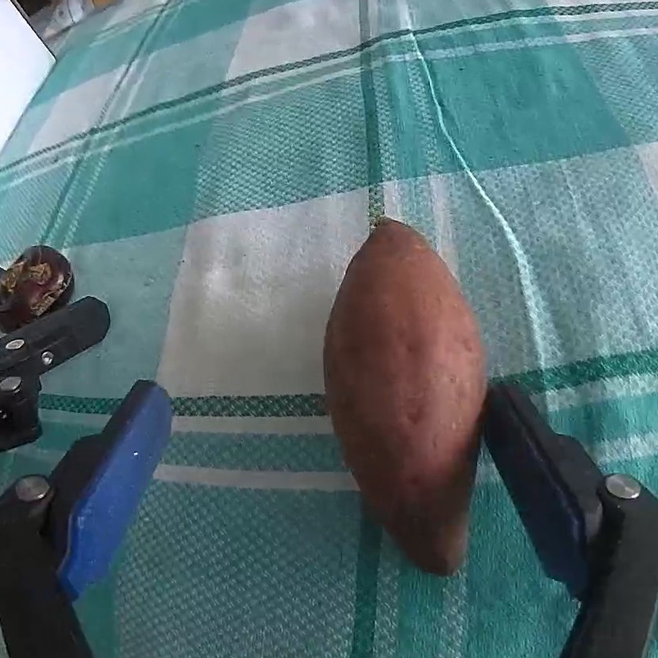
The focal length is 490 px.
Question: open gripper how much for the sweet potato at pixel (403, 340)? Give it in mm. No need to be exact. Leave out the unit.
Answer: 35

